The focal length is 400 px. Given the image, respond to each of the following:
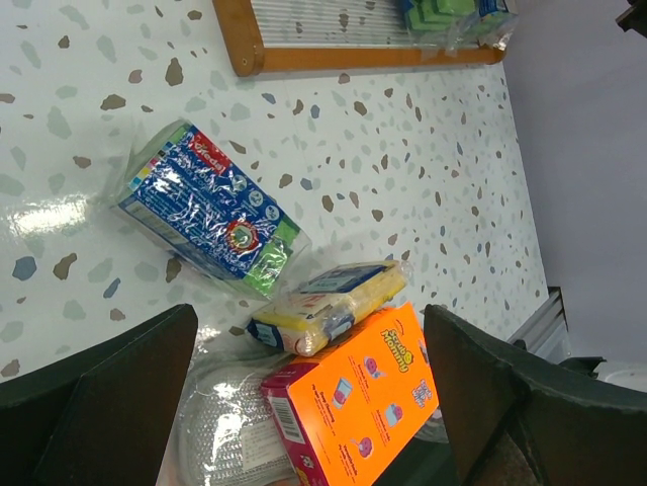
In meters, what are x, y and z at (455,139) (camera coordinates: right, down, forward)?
(0.189, -0.161, 0.594)

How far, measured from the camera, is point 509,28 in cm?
57.5

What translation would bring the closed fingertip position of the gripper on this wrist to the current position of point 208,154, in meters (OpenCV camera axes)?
(-0.073, -0.086, 0.116)

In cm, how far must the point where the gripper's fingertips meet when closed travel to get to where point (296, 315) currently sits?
16.8

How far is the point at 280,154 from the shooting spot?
1.279ft

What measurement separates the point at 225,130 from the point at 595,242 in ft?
2.299

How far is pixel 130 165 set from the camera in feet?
0.798

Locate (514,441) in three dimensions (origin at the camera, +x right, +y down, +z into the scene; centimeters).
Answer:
(3.7, 3.9, 7.8)

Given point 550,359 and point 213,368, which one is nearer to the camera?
point 213,368

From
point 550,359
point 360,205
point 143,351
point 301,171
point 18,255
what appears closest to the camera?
point 143,351

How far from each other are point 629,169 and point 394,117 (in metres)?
0.443

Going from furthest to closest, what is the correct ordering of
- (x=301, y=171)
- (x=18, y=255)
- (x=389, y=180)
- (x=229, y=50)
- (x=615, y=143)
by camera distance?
(x=615, y=143) > (x=389, y=180) > (x=301, y=171) > (x=229, y=50) > (x=18, y=255)

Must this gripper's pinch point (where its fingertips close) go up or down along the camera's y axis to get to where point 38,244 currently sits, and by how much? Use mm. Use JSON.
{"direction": "up", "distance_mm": 26}

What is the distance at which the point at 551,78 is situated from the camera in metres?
0.688

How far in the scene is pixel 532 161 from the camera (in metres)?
0.755

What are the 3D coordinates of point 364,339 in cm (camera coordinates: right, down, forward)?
(2.8, 7.6, 32.3)

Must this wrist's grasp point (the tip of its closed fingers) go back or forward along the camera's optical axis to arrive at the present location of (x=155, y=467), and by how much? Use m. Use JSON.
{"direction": "back", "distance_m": 0.037}

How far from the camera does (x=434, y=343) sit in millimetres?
132

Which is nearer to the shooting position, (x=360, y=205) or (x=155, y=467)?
(x=155, y=467)

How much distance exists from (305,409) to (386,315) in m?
0.112

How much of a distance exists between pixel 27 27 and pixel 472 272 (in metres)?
0.572

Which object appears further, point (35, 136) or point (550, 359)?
point (550, 359)

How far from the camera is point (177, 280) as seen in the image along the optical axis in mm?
318

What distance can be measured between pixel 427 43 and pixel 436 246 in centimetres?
26.8

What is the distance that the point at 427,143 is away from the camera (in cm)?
54.7

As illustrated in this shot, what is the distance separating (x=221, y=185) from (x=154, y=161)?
4.6 centimetres

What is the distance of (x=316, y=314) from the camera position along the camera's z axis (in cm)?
30.7
